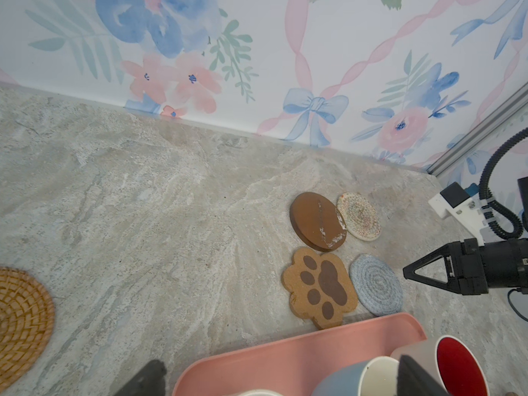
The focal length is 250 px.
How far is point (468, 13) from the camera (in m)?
0.441
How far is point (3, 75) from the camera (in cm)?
33.8
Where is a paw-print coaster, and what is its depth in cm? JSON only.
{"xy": [316, 281], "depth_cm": 36.8}
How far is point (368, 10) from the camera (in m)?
0.395
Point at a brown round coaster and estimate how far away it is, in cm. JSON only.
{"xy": [316, 219], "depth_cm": 42.7}
